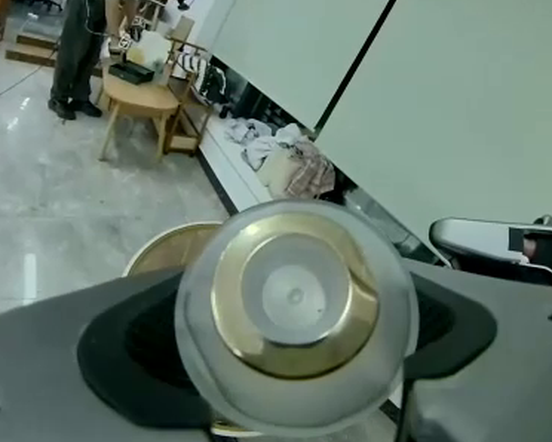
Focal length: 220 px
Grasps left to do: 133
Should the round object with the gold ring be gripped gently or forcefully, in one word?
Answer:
Gently
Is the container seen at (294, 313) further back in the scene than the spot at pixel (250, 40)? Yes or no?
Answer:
no
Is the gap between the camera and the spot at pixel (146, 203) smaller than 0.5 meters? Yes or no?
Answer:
no
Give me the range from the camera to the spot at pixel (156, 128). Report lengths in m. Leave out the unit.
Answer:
1.85
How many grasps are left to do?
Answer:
133 grasps
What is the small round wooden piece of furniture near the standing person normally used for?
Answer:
It is normally used for sitting on or for setting things on.
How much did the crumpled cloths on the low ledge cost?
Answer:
The photo can't show what the cloths cost, so I can't tell.
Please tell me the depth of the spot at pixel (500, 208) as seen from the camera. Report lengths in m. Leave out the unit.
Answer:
0.67
